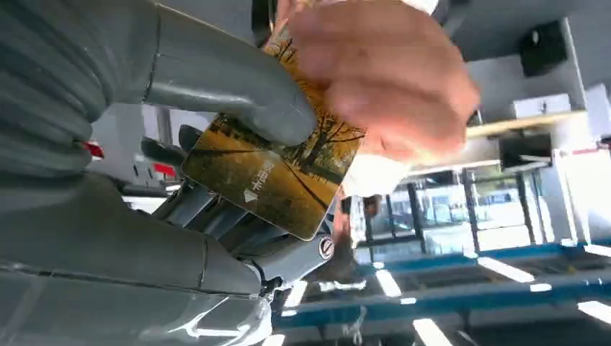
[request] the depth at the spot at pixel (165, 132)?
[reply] ~1.831 metres.
